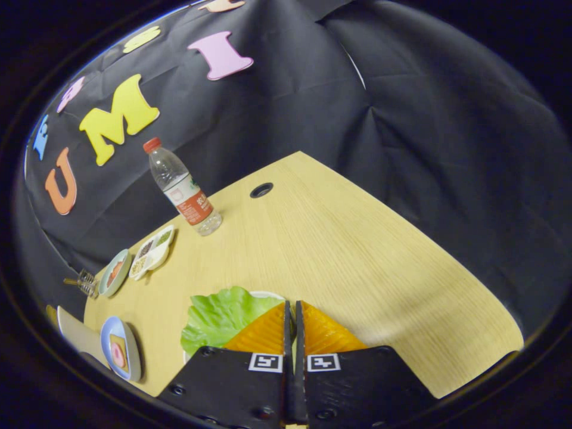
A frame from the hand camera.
Input: What is the range offset of the red cap at pixel (152, 145) behind the green lettuce leaf at pixel (221, 318)?
Output: 9.9 cm
Input: Check if pixel (334, 246) is closer to camera than pixel (388, 276). Return a boolean.
Output: false
Input: Checking: how far is the red cap at pixel (152, 145) from the green lettuce leaf at pixel (221, 318)?
Output: 33.2 cm
Input: What margin of depth does pixel (381, 123) have over the wooden table at pixel (344, 256)?
Output: 41.9 cm
Input: Which one is closer to the lens, pixel (207, 162) or pixel (325, 273), in this image?
Output: pixel (325, 273)
Input: What's nearer the camera in this picture, pixel (155, 213) or pixel (320, 239)?
Output: pixel (320, 239)
